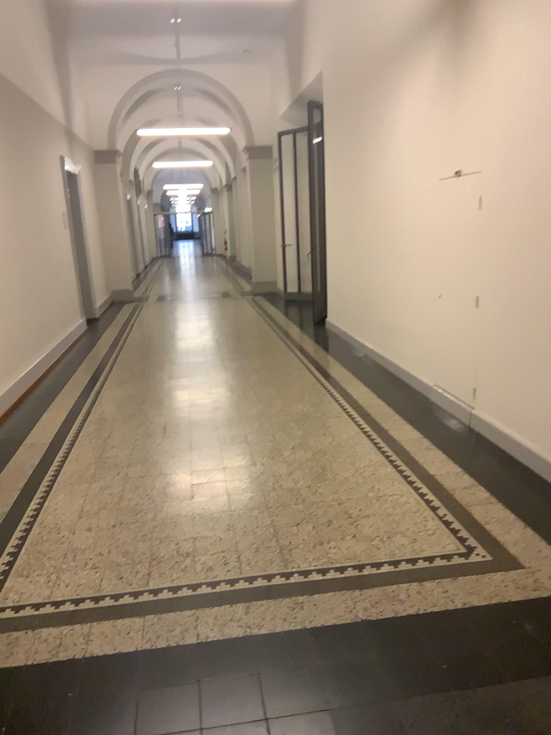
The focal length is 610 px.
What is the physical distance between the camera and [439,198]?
4.61 meters

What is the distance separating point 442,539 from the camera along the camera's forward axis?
112 inches

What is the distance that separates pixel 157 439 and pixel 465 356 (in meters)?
2.26

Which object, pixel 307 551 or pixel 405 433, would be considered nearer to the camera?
pixel 307 551

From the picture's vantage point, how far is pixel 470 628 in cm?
223

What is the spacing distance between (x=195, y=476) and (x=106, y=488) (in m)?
0.52

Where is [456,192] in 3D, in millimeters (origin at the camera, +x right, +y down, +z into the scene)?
(1295, -1187, 4336)

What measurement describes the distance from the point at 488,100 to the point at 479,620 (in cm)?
306

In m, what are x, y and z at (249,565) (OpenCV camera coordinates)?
(-0.11, 0.91, 2.70)

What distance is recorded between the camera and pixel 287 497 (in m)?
3.37

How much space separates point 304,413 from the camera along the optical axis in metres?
4.72

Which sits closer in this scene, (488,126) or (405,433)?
(488,126)

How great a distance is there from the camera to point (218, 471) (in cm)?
374

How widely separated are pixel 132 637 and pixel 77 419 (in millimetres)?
2801

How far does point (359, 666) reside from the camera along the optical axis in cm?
206

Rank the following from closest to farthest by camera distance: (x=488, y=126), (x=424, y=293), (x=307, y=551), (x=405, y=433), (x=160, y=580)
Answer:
(x=160, y=580) < (x=307, y=551) < (x=488, y=126) < (x=405, y=433) < (x=424, y=293)

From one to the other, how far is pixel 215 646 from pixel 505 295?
2.69 metres

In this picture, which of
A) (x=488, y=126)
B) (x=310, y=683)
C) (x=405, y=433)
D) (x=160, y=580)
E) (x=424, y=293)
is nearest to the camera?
(x=310, y=683)

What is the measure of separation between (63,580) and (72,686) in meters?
0.68

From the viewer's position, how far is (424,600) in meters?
2.40

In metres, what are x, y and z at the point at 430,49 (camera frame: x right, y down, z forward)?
(1.17, -2.33, 4.57)

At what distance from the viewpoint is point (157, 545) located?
2906mm

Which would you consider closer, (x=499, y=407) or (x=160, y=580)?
(x=160, y=580)
